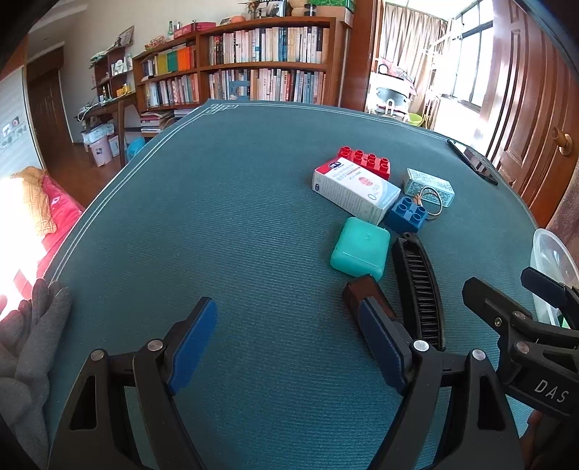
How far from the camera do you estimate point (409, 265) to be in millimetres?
148

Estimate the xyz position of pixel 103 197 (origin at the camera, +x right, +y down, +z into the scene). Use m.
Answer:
(-0.239, -0.058, 0.215)

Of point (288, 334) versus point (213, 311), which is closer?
point (213, 311)

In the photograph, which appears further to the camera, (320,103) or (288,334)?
(320,103)

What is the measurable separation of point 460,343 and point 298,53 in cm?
122.1

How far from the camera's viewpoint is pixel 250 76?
3.190 ft

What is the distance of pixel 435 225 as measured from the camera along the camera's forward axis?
19.6 cm

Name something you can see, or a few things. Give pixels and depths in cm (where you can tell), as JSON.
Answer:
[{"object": "small dark brown block", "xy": [362, 289], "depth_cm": 13.0}, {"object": "grey glove", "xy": [33, 344]}]

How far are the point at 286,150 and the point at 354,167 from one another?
107 mm

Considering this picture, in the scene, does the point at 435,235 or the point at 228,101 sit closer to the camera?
the point at 435,235

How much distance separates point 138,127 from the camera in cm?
157.2

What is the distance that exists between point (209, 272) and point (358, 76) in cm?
124.5

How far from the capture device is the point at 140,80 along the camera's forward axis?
1154mm

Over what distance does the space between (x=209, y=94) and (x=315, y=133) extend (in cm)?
122.6

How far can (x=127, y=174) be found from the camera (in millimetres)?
249

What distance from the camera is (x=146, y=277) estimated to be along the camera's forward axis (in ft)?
0.478

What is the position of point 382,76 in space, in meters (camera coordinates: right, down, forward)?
(1.795, -3.090, 3.008)

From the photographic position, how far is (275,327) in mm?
129
